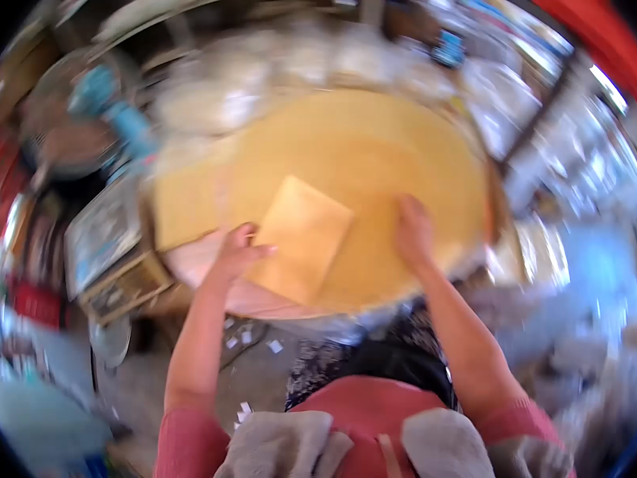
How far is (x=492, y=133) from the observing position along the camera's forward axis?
48.4 cm

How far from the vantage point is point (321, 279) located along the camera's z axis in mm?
427

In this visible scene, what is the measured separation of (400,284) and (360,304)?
0.09 meters

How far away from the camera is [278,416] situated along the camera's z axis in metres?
0.21

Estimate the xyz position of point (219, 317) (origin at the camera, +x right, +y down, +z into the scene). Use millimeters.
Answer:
(-147, 115, 328)

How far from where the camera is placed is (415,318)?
48.4 cm

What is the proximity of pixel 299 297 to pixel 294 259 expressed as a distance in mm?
70

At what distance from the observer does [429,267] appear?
15.31 inches

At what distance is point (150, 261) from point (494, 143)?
881 mm

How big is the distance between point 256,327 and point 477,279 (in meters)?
0.82

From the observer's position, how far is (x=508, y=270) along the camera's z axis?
21.69 inches

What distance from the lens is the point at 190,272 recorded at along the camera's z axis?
46.8 centimetres

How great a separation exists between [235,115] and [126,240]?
0.40 meters

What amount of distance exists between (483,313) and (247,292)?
2.698 feet

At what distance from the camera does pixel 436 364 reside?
0.38 metres

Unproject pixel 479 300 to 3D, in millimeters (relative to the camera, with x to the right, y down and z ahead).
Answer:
(542, 205, 682)

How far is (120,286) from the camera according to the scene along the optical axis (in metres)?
0.45

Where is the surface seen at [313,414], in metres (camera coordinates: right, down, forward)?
(-0.007, 0.189, 0.215)
